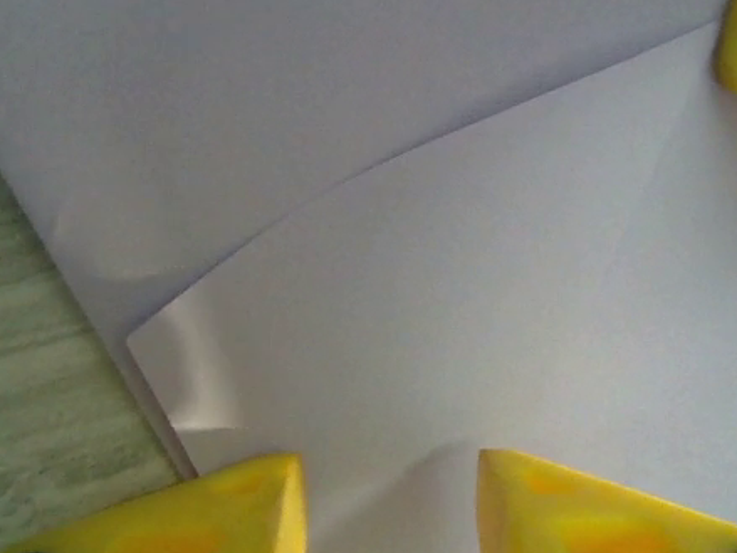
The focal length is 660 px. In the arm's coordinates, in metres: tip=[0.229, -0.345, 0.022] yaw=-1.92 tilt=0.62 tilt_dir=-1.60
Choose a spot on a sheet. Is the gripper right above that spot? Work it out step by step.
Sheet: at (386, 172)
Going straight down, the gripper lands at: (361, 464)
Error right in the picture ≈ 0.005 m
Error up in the picture ≈ 0.043 m
Picture right, in the arm's axes = (cos(yaw), sin(yaw)) = (cos(-1.92), sin(-1.92)) = (-0.342, -0.940)
Picture up, in the arm's axes = (-sin(yaw), cos(yaw)) = (0.940, -0.342)
Move = error right · picture right + error up · picture up = 0.005 · (-0.342, -0.940) + 0.043 · (0.940, -0.342) = (0.039, -0.019) m
New position = tip + move = (0.229, -0.345) + (0.039, -0.019) = (0.268, -0.364) m
Length of the move = √(0.039² + (-0.019)²) = 0.043 m
Lined up (within 0.02 m)? 0.043 ≥ 0.02, so no
